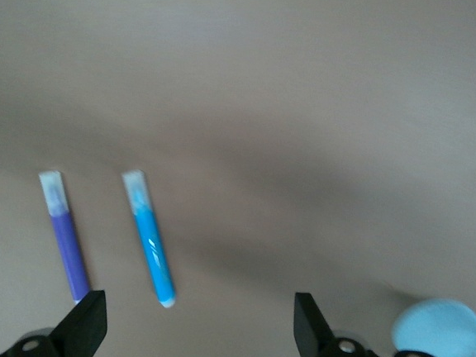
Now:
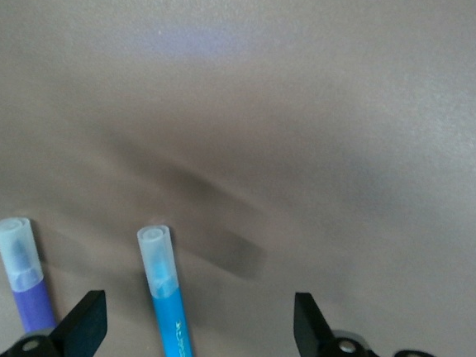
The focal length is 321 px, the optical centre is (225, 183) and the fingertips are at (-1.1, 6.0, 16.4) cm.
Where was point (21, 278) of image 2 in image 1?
[55, 208]
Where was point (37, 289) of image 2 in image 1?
[65, 217]
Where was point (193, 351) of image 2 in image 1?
[165, 255]
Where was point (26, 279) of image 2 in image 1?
[58, 209]
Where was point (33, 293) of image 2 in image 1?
[63, 219]
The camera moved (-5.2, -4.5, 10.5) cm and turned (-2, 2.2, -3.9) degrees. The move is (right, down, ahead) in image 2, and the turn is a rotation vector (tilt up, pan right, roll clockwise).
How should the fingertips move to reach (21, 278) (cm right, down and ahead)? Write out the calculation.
Same point in image 1: (55, 208)
Lens distortion: small
Corrected for the turn = (55, 208) rotated by (2, -2.2, 3.9) degrees = (38, 185)
Shift in y = 185 − 278 = -93 px
Pixels from centre = 185 − 183 = 2 px
Depth = (focal length × move down − pixels from centre × move ahead) ÷ shift = (321 × (-4.5) − 2 × 10.5) ÷ (-93) = (-1444.5 − 21) ÷ (-93) = -1465.5 ÷ (-93) = 15.8 cm
Right of the camera = (x − centre x) × depth ÷ focal length = (21 − 225) × 15.8 ÷ 321 = -10.0 cm
Down from the camera = (y − centre y) × depth ÷ focal length = (278 − 183) × 15.8 ÷ 321 = 4.7 cm
Offset = (right, down, depth) − fingertips = (-10.0, 4.7, 15.8) − (-1.1, 6.0, 16.4) = (-8.9, -1.3, -0.6) cm
Between the fingers? no
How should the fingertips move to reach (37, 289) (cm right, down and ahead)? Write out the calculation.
Same point in image 1: (65, 217)
Lens distortion: small
Corrected for the turn = (65, 217) rotated by (2, -2.2, 3.9) degrees = (48, 195)
Shift in y = 195 − 289 = -94 px
Pixels from centre = 195 − 183 = 12 px
Depth = (focal length × move down − pixels from centre × move ahead) ÷ shift = (321 × (-4.5) − 12 × 10.5) ÷ (-94) = (-1444.5 − 126) ÷ (-94) = -1570.5 ÷ (-94) = 16.7 cm
Right of the camera = (x − centre x) × depth ÷ focal length = (37 − 225) × 16.7 ÷ 321 = -9.8 cm
Down from the camera = (y − centre y) × depth ÷ focal length = (289 − 183) × 16.7 ÷ 321 = 5.5 cm
Offset = (right, down, depth) − fingertips = (-9.8, 5.5, 16.7) − (-1.1, 6.0, 16.4) = (-8.7, -0.5, 0.3) cm
Between the fingers? no
